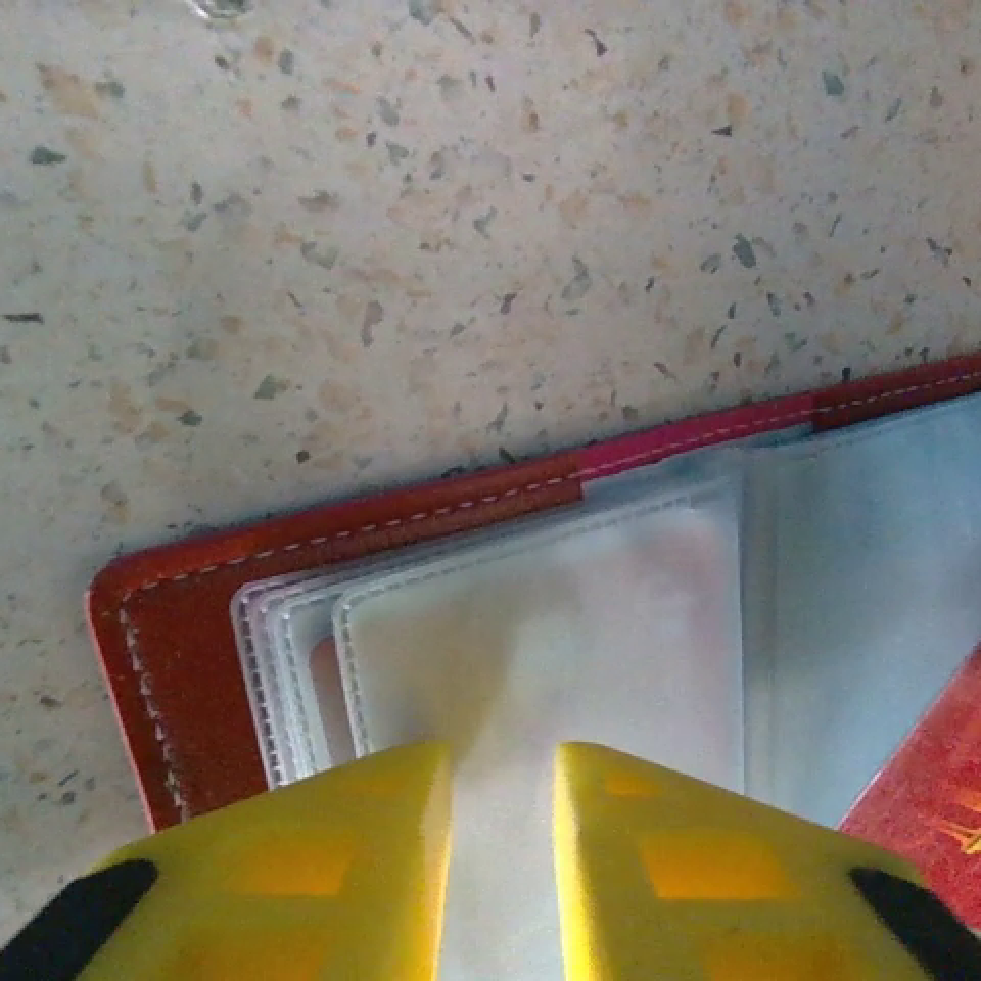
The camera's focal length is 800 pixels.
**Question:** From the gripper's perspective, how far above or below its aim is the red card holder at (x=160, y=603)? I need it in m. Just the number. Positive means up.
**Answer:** +0.024

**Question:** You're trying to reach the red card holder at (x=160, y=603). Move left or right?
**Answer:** left

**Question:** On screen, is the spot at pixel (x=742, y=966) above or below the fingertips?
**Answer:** below

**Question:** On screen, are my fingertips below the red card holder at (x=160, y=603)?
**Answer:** yes

